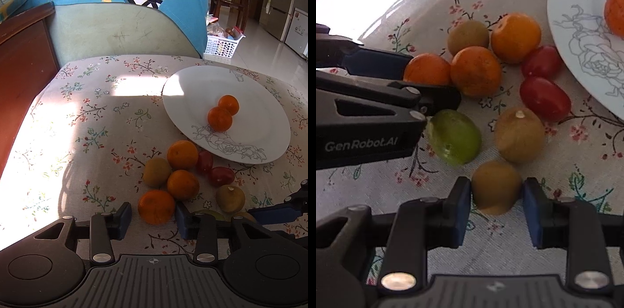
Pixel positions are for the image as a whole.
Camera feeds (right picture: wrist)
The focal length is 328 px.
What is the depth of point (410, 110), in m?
0.140
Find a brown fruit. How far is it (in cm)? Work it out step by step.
Pixel: (496, 186)
Edge pixels: (490, 215), (500, 161)
Span in pixels = √((500 − 490)² + (215 − 161)²) = 55 px
Physical span ≈ 2.4 cm
Depth = focal length × physical span / span in pixels = 328 × 2.4 / 55 = 14.3 cm
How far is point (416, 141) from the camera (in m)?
0.138
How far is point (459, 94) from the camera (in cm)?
19.9
